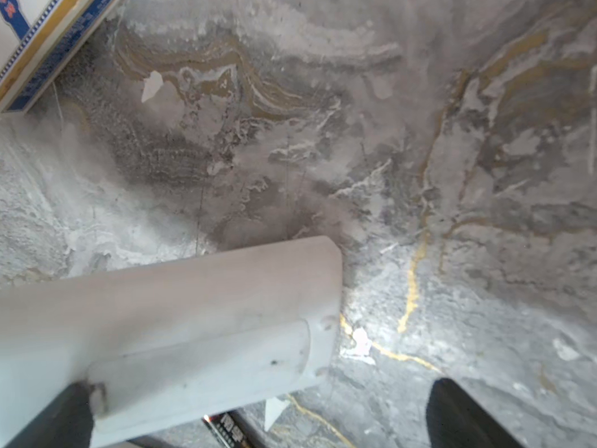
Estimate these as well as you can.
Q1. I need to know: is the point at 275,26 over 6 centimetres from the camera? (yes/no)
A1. Yes.

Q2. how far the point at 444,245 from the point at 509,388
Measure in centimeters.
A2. 4.9

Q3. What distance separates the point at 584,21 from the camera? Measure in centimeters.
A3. 9.9

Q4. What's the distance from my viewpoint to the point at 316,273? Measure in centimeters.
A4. 11.4

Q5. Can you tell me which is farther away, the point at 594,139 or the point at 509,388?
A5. point at 509,388

